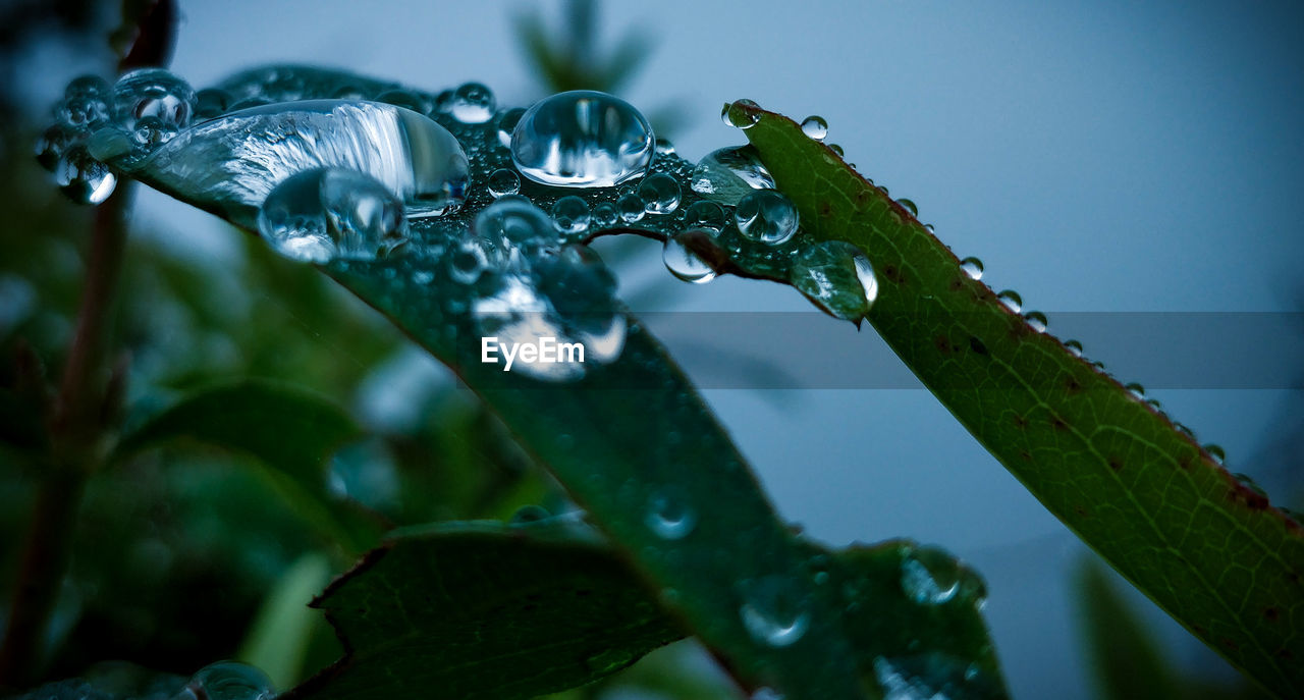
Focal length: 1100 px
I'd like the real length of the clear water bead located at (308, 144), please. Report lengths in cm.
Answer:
1.3
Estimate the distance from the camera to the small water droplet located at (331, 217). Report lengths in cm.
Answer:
3.6
